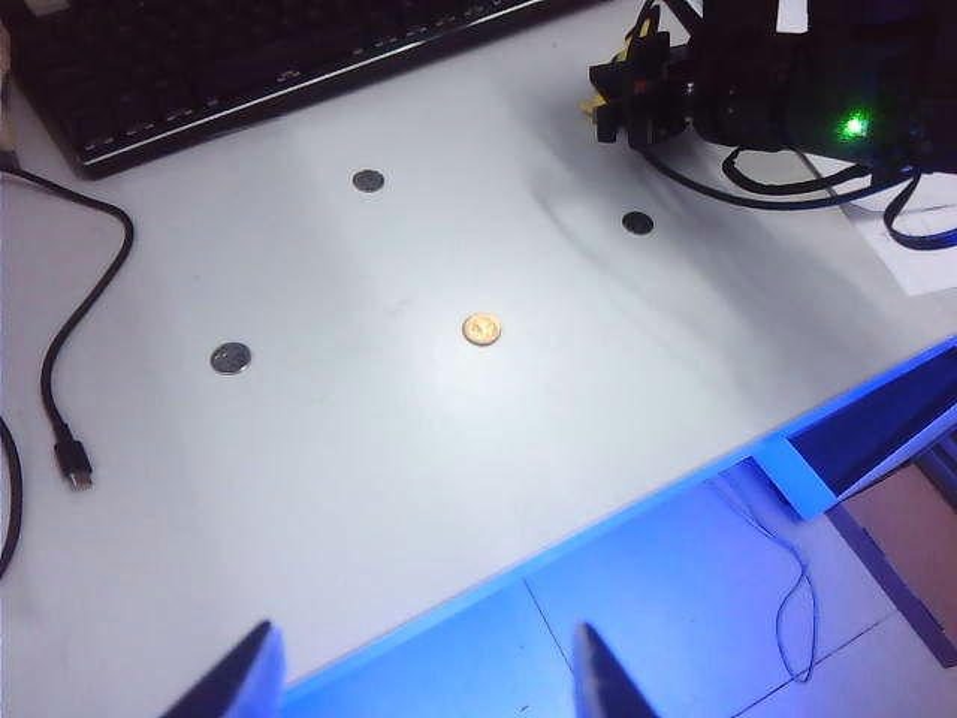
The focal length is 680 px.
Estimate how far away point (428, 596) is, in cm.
28.1
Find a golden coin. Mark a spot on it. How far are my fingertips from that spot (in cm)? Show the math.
Where the fingertips would meet: at (424, 633), depth ≈ 9.5 cm
Golden coin: at (480, 328), depth ≈ 35.6 cm
Ahead = object depth - fingertip depth = 35.6 - 9.5 = 26.1 cm
Right of the fingertips ≈ 0.4 cm
Down from the fingertips ≈ -5.5 cm
Straight-line distance = sqrt(ahead^2 + right^2 + down^2) = sqrt(26.1^2 + 0.4^2 + (-5.5)^2) = 26.7 cm
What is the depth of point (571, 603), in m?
1.03
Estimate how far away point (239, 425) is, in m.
0.32
